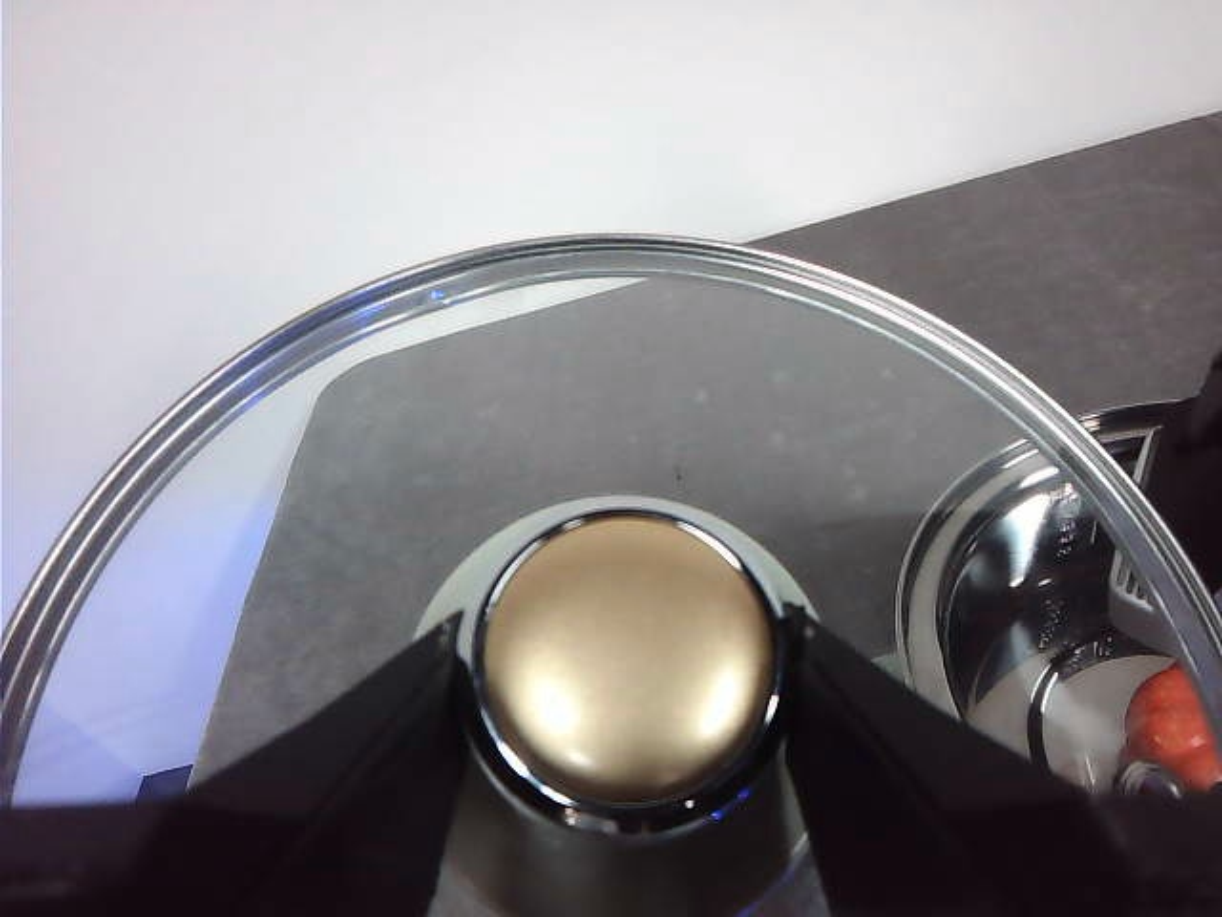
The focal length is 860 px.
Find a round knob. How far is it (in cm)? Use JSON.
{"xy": [625, 650], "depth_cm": 10.6}
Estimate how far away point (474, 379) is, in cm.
81.2
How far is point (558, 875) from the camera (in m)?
0.106
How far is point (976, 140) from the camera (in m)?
0.771
